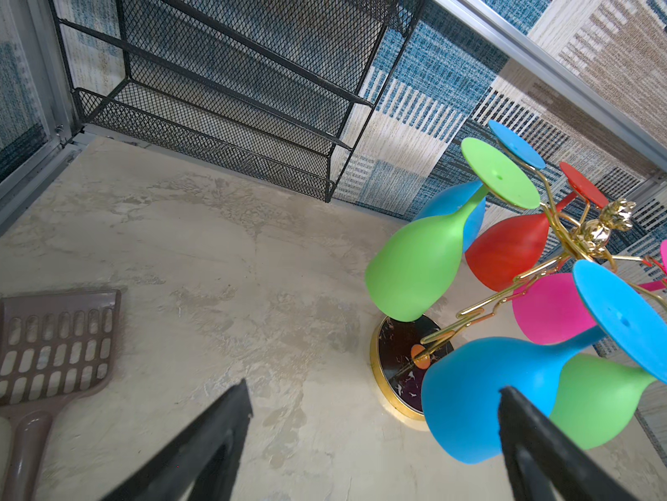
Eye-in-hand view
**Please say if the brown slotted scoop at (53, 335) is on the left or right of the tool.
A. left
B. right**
A

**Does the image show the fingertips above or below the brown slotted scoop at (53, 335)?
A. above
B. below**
B

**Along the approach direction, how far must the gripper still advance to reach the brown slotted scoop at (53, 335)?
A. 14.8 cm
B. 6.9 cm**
A

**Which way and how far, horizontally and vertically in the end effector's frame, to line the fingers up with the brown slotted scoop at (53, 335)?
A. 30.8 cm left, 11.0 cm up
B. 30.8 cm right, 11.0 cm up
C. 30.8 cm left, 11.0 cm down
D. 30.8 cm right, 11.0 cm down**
C

